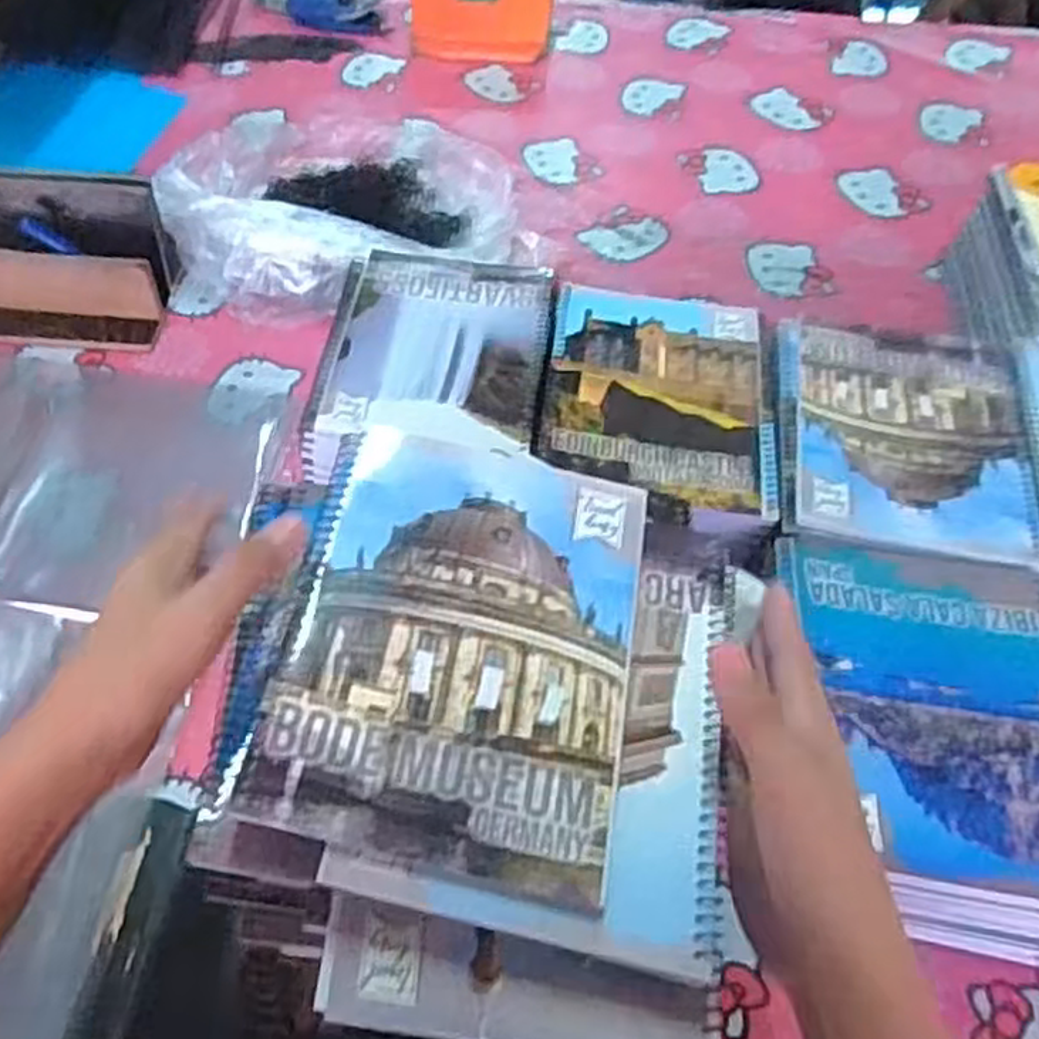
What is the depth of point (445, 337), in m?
0.702
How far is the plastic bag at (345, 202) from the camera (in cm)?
90.1
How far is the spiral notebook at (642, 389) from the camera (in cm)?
67.7
